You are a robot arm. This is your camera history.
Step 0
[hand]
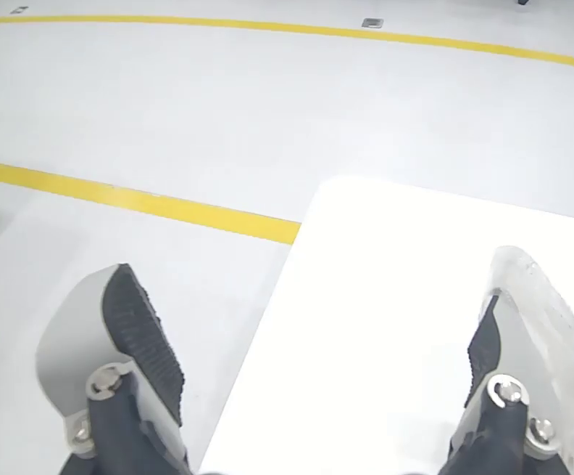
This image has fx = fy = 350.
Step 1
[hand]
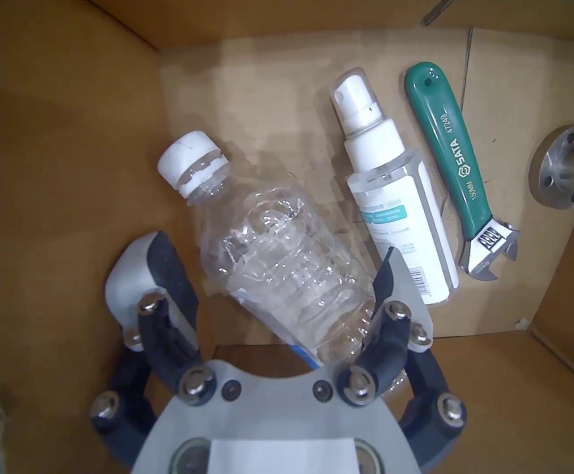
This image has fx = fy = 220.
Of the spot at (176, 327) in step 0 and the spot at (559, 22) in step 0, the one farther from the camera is the spot at (559, 22) in step 0.
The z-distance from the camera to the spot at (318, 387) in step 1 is 0.06 meters.
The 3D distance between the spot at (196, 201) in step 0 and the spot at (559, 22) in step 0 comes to 2.35 meters.
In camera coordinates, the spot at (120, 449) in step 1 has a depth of 0.06 meters.
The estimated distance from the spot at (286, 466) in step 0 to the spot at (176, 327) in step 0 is 0.85 meters.
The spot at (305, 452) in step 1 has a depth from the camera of 0.05 meters.
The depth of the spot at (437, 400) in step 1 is 0.06 meters.
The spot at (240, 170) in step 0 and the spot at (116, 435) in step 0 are 1.47 meters apart.
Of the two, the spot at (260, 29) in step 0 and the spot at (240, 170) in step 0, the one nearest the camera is the spot at (240, 170) in step 0.
